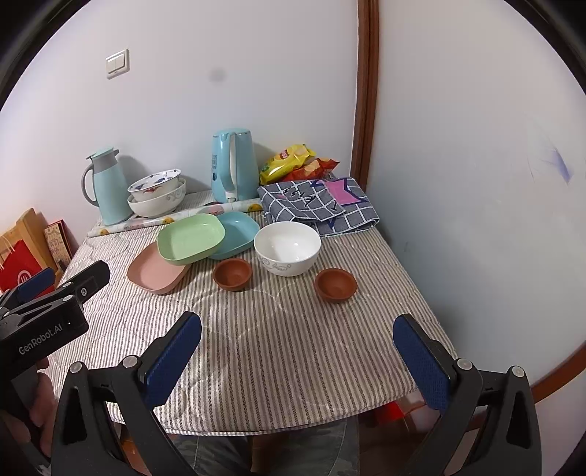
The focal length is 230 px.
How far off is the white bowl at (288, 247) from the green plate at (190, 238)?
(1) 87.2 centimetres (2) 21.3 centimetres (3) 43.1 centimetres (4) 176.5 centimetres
(2) 21.3 centimetres
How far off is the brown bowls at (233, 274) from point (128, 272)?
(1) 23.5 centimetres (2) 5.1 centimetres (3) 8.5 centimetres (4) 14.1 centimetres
(1) 23.5 centimetres
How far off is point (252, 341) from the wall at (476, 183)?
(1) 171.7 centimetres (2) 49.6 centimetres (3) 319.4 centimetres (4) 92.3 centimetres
(2) 49.6 centimetres
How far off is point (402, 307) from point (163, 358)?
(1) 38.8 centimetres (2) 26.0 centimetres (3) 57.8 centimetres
(1) 38.8 centimetres
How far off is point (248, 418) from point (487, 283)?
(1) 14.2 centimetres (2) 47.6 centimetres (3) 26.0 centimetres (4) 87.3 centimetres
(2) 47.6 centimetres
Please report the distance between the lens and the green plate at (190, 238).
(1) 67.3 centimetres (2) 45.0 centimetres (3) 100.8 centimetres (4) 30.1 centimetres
(2) 45.0 centimetres
